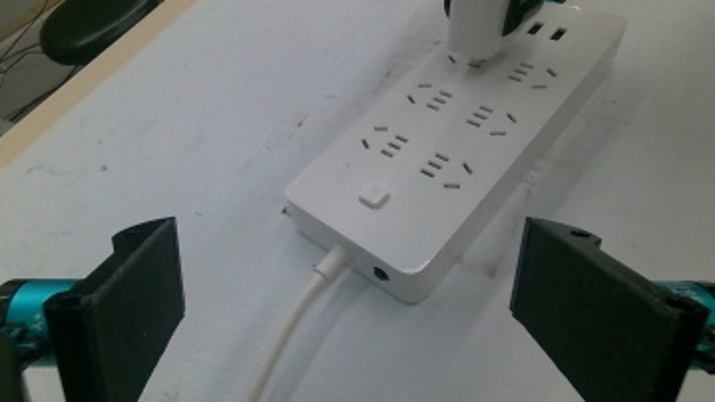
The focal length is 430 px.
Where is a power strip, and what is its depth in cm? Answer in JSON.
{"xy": [397, 196], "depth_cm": 21.5}
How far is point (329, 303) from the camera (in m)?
0.22
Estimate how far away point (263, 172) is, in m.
0.28
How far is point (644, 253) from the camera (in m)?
0.20
